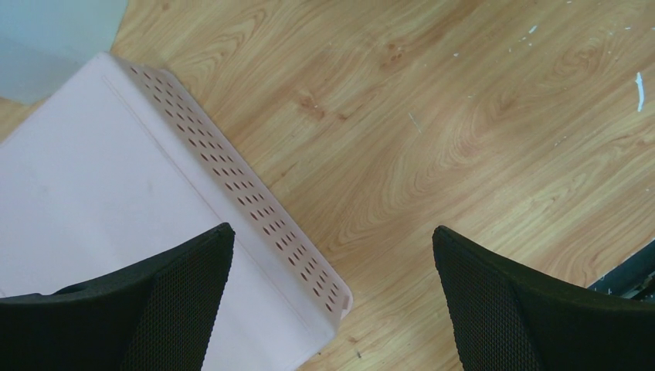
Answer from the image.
axial distance tip to the pink container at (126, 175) ... 7.5 centimeters.
the pink container left/right of gripper ... Left.
